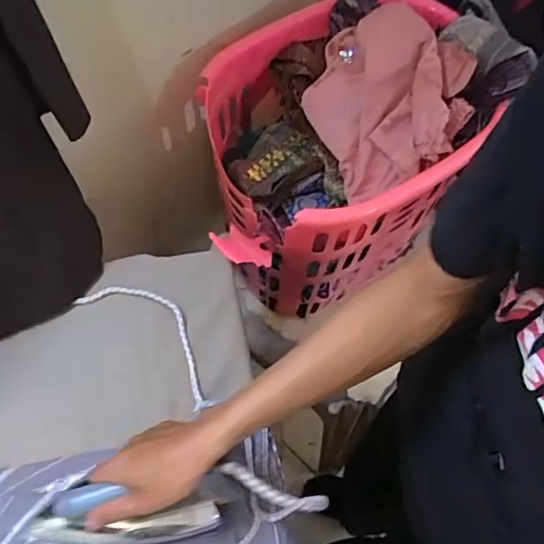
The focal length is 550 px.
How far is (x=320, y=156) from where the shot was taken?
2.814ft

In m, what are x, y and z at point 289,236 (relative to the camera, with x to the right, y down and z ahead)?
(0.026, -0.050, 0.793)

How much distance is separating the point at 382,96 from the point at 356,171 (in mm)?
109

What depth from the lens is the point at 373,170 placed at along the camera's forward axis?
0.798 m

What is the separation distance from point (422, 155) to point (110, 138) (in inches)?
21.25

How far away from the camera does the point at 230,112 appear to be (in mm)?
864

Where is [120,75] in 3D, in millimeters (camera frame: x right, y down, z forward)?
(-236, -304, 864)

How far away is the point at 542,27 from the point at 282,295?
617 millimetres

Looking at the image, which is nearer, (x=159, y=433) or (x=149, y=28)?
(x=159, y=433)

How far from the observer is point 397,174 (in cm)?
79.0

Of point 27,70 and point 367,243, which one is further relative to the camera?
point 367,243

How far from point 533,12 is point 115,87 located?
0.685m

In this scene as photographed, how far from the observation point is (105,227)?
1.116 m

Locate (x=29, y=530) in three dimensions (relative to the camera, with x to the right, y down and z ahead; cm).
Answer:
(-25.1, 26.8, 55.6)

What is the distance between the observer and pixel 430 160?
73.6cm

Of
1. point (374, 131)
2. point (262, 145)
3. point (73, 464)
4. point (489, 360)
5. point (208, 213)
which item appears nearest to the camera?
point (489, 360)

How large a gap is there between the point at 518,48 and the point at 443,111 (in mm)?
159

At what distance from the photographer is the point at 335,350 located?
1.505ft

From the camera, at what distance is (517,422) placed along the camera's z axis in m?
0.425

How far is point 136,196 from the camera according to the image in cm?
109.9

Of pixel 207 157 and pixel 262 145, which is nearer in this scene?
pixel 262 145

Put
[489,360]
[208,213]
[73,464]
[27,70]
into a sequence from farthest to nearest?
[208,213]
[73,464]
[27,70]
[489,360]

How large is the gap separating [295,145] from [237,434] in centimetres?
54.1
